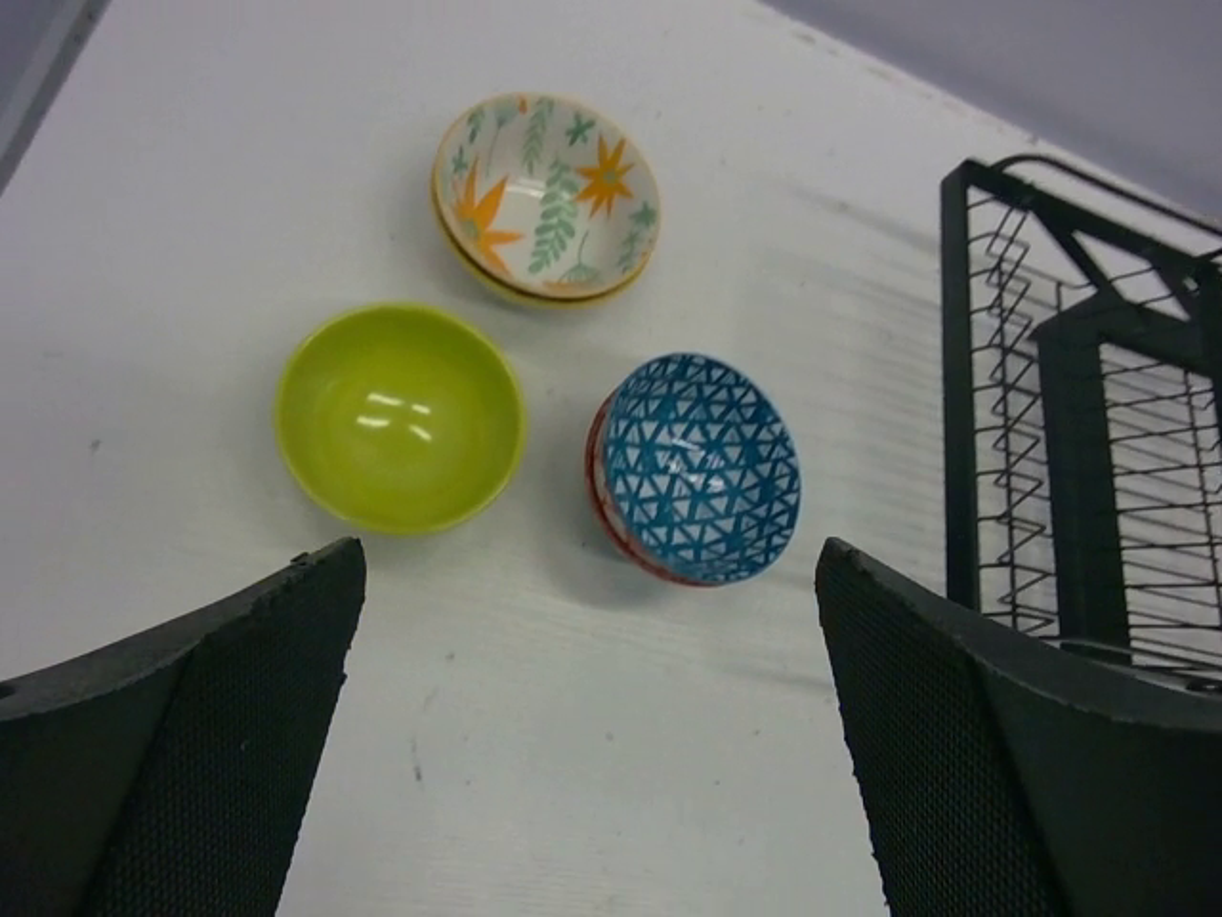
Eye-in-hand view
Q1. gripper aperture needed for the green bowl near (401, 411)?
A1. 11.0cm.

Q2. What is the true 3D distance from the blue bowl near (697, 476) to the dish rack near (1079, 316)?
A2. 32.0cm.

